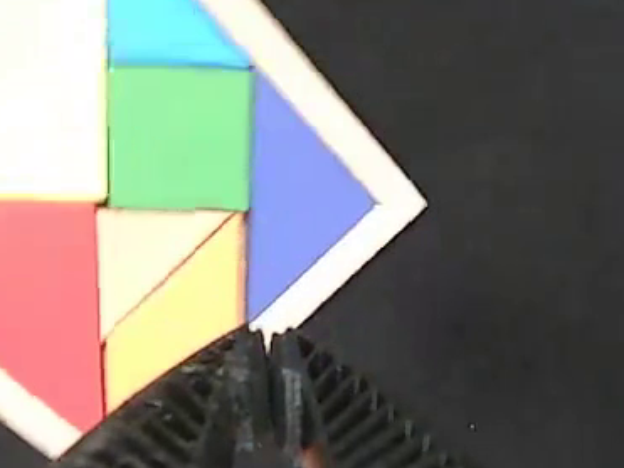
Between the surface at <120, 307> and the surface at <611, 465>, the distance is 6.7 inches.
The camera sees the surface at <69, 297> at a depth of 7.8 inches.
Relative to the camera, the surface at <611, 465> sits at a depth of 10.0 inches.
